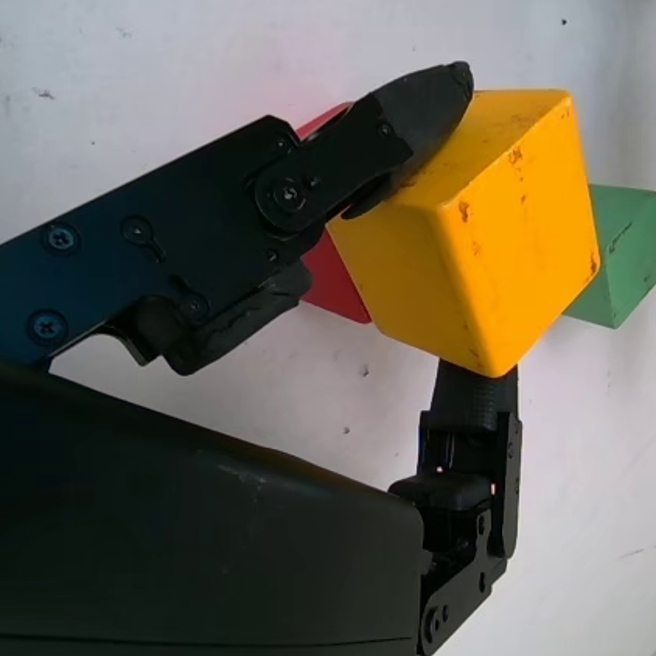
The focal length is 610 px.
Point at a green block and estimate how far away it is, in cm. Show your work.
Location: (627, 213)
Edges: (607, 325), (635, 189)
Size in pixels = √((635 − 607)² + (325 − 189)²) = 139 px
Actual size ≈ 6.1 cm
Distance from the camera = focal length × actual size / size in pixels = 610 × 6.1 / 139 = 26.8 cm
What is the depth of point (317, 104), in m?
0.197
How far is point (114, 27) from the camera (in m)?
0.152
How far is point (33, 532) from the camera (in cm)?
5.3
